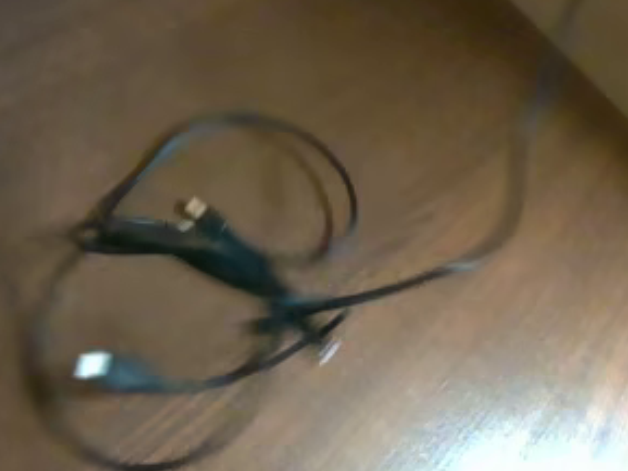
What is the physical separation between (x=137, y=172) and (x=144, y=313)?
0.380 ft

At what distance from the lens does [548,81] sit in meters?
0.828

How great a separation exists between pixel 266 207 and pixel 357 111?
15.6 cm

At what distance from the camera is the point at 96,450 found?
44.0cm

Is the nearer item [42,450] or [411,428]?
[42,450]

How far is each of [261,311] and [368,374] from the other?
0.094 metres

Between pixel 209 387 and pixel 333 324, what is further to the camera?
pixel 333 324

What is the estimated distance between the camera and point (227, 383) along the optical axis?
0.491m

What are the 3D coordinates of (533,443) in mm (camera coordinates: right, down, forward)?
(182, 173, 558)

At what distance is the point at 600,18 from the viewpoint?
82.5cm

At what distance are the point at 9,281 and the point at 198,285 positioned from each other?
0.121 meters

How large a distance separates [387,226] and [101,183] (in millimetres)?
234

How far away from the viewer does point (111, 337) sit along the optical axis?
0.480 meters

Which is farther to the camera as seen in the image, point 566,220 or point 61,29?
point 566,220

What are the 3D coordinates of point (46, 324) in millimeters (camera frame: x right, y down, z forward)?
(-168, 58, 469)

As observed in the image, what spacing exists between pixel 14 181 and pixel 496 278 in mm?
398

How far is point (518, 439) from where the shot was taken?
0.555 meters

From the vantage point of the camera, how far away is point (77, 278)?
492mm

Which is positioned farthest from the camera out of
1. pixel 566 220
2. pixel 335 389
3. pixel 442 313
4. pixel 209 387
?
pixel 566 220

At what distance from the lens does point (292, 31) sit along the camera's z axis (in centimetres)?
69.7

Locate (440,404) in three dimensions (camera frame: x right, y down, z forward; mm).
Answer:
(100, 134, 544)

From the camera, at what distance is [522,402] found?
0.574 m

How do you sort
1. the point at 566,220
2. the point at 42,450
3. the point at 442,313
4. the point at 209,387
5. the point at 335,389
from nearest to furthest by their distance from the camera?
the point at 42,450 → the point at 209,387 → the point at 335,389 → the point at 442,313 → the point at 566,220
